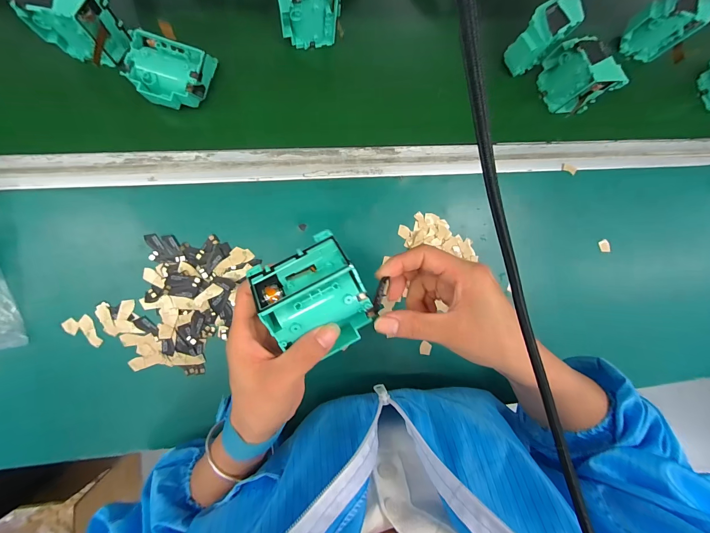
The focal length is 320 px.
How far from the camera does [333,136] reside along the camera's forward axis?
50.9 centimetres

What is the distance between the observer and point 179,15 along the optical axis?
401 mm

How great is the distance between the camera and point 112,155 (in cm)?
36.9

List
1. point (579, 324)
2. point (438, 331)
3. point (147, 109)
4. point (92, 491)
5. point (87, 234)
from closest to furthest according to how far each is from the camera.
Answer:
point (438, 331) < point (87, 234) < point (147, 109) < point (92, 491) < point (579, 324)

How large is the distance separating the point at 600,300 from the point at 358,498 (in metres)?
1.19

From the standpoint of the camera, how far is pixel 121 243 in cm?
36.4

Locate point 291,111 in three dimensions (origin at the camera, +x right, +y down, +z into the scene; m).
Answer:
(-0.094, -0.229, 0.476)

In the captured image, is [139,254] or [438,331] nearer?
[438,331]

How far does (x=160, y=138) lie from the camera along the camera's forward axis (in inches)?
16.58

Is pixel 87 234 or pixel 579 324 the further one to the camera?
pixel 579 324

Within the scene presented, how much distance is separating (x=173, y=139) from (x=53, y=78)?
0.14m

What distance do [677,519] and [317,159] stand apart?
1.439ft

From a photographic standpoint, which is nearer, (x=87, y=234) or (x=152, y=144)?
(x=87, y=234)

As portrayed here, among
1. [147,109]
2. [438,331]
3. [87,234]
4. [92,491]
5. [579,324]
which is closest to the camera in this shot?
[438,331]

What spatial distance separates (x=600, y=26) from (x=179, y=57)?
2.144ft

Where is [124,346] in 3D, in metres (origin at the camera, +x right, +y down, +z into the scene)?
(-0.261, 0.091, 0.365)

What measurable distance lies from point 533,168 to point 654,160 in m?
0.21

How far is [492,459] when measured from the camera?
246mm

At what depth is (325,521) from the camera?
202 millimetres

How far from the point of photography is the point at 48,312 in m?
0.36

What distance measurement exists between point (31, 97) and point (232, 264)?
32.1cm

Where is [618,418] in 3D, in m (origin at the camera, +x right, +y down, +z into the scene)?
(0.223, 0.129, 0.273)

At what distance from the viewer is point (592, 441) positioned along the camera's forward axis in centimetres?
27.9
